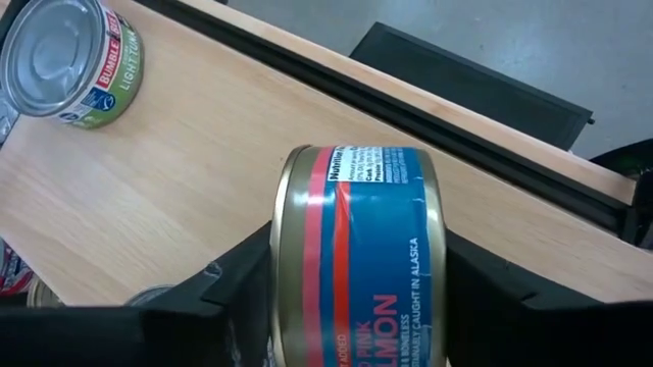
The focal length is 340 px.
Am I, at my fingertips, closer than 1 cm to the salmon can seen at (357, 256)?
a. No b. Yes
a

